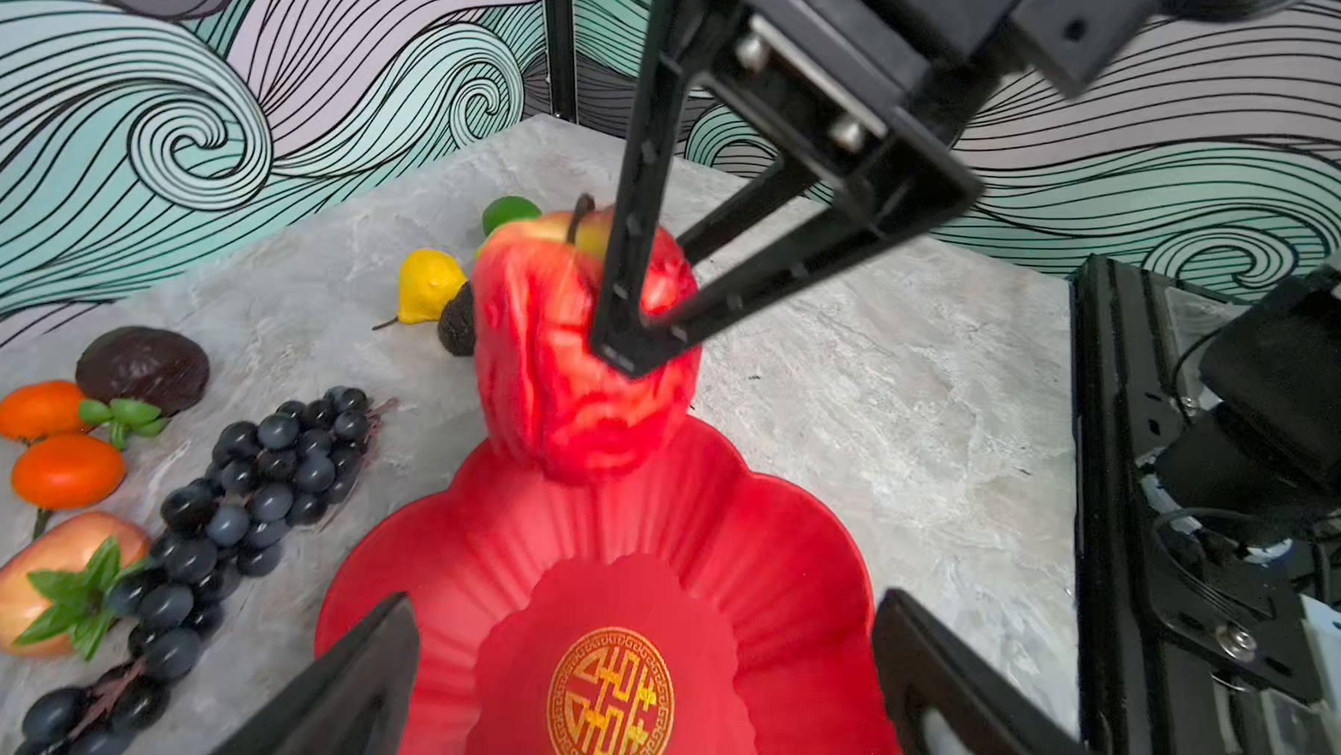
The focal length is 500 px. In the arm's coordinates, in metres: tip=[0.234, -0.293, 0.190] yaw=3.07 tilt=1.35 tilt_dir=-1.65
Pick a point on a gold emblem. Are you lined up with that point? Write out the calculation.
Gold emblem: pixel (609, 690)
Going straight down, the gripper lands: below the picture
Offset right in the picture: about -0.009 m
Offset up in the picture: about 0.040 m
Picture right, in the arm's axes = (cos(yaw), sin(yaw)) = (cos(3.07), sin(3.07)) = (-0.997, 0.072)
Picture up, in the arm's axes = (-sin(yaw), cos(yaw)) = (-0.072, -0.997)
Move = offset right * picture right + offset up * picture up = -0.009 * (-0.997, 0.072) + 0.040 * (-0.072, -0.997) = (0.006, -0.041) m
Goal = tip + move = (0.234, -0.293) + (0.006, -0.041) = (0.240, -0.334) m
Length of the move = sqrt(0.006^2 + (-0.041)^2) = 0.041 m
Lined up (within 0.02 m)? 0.041 >= 0.02, so no
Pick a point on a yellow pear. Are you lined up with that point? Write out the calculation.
Yellow pear: pixel (423, 285)
Going straight down, the gripper lands: below the picture
Offset right in the picture: about -0.165 m
Offset up in the picture: about 0.285 m
Picture right, in the arm's axes = (cos(yaw), sin(yaw)) = (cos(3.07), sin(3.07)) = (-0.997, 0.072)
Picture up, in the arm's axes = (-sin(yaw), cos(yaw)) = (-0.072, -0.997)
Move = offset right * picture right + offset up * picture up = -0.165 * (-0.997, 0.072) + 0.285 * (-0.072, -0.997) = (0.144, -0.296) m
Goal = tip + move = (0.234, -0.293) + (0.144, -0.296) = (0.378, -0.589) m
Length of the move = sqrt(0.144^2 + (-0.296)^2) = 0.329 m
Lined up (within 0.02 m)? 0.329 >= 0.02, so no
